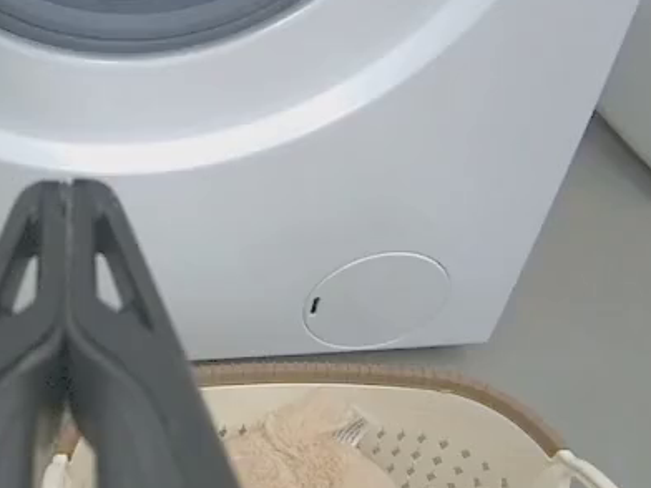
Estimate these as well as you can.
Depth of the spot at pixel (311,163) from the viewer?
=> 55.9 cm
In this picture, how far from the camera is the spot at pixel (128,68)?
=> 48.9 cm
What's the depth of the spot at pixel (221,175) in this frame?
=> 54.3 cm
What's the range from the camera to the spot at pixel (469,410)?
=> 55.4 cm
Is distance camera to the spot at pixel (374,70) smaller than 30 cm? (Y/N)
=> N
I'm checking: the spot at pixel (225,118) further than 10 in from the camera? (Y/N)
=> Y
